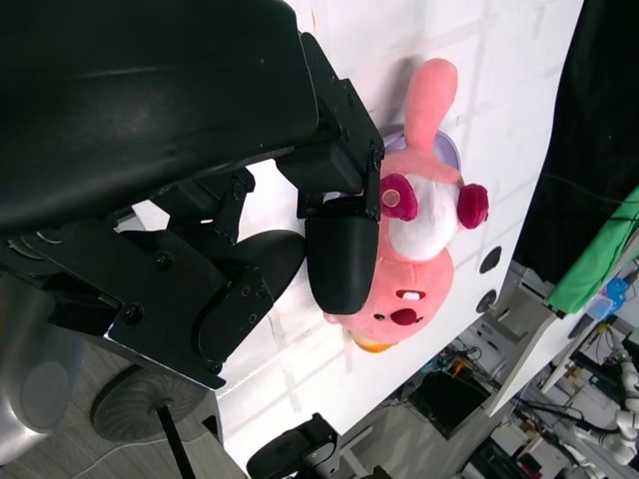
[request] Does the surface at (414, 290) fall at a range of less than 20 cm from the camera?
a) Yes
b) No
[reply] b) No
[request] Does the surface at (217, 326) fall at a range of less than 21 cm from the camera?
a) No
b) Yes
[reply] b) Yes
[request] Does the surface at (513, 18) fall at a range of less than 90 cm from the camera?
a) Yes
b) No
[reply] a) Yes
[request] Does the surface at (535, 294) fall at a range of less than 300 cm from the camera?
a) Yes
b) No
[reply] a) Yes
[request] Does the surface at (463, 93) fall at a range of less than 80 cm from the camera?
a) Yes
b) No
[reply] a) Yes
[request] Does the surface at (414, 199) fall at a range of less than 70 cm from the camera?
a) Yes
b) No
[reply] a) Yes
